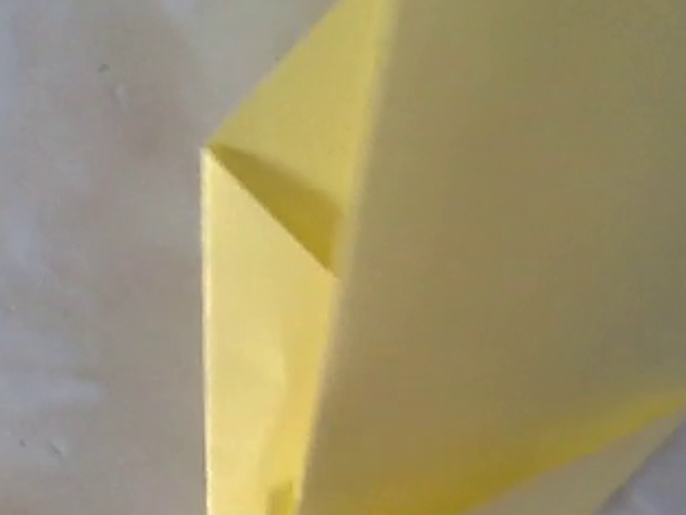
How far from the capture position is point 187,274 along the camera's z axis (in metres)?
0.12

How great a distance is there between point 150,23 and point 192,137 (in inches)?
0.59

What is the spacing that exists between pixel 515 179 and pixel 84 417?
0.07 meters

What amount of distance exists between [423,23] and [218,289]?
0.05 metres

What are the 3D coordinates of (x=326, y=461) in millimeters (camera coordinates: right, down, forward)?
(-3, 32, 134)

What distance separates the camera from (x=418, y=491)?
5.63 inches

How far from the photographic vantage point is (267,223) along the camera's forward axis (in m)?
0.12

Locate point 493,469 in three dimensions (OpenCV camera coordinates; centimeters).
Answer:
(2.6, 3.7, 14.9)

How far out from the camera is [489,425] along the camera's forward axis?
145 mm

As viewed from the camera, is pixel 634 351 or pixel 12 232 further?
pixel 634 351

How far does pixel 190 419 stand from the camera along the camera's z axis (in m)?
0.12

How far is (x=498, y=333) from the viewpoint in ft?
0.46

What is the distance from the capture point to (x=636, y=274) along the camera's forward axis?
5.88 inches

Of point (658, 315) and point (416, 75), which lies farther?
point (658, 315)

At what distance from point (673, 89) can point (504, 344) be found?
0.159ft

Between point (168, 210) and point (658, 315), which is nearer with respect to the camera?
point (168, 210)

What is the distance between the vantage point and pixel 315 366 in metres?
0.13

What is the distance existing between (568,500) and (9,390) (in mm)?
102

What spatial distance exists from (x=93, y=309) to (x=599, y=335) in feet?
0.28

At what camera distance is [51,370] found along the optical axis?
11.5cm

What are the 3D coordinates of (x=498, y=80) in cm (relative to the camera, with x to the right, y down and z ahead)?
(2.2, -2.5, 12.9)
